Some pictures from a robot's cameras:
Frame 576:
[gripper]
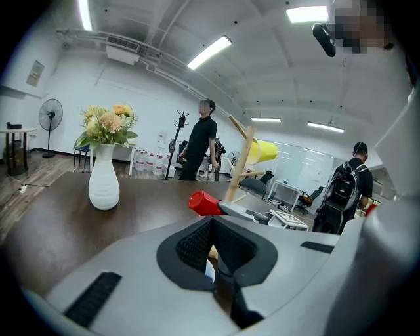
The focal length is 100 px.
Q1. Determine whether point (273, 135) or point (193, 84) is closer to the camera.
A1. Point (193, 84)

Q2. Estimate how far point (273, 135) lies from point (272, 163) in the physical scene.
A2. About 4.3 feet

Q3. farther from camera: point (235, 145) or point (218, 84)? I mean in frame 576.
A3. Point (235, 145)

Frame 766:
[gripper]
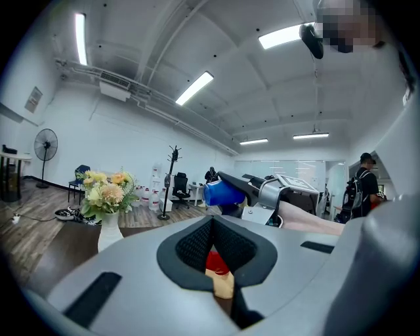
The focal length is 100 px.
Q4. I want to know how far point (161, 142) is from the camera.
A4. About 9.9 feet

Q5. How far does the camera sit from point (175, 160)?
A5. About 7.4 feet

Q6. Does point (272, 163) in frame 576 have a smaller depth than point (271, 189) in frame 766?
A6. Nope

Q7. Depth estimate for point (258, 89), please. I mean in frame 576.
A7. About 9.2 feet

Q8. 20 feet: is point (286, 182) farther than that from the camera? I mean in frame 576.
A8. Nope

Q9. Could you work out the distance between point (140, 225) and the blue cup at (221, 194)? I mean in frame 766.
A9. About 6.7 feet

